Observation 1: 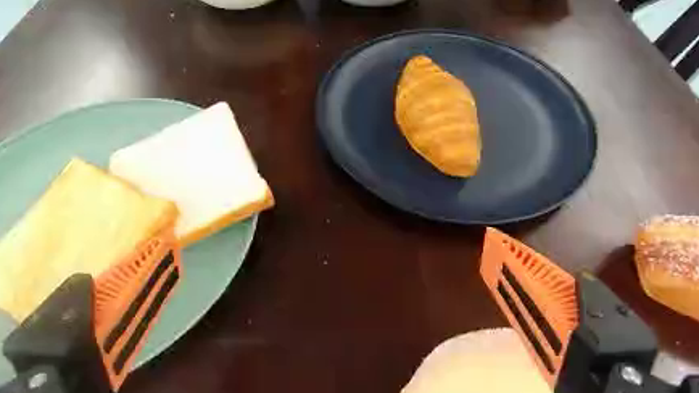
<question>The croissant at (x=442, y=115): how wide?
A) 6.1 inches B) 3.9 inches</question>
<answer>B) 3.9 inches</answer>
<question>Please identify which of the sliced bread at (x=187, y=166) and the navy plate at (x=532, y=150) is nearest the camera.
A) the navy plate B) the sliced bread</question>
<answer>B) the sliced bread</answer>
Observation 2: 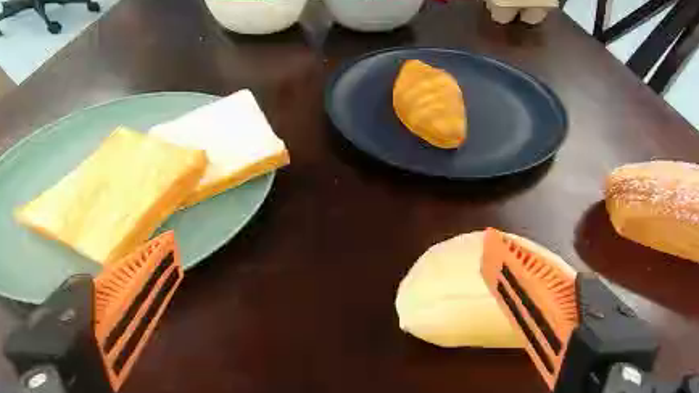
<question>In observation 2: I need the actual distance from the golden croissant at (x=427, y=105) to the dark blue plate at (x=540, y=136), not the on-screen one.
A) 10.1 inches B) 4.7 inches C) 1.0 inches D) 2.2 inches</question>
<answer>B) 4.7 inches</answer>
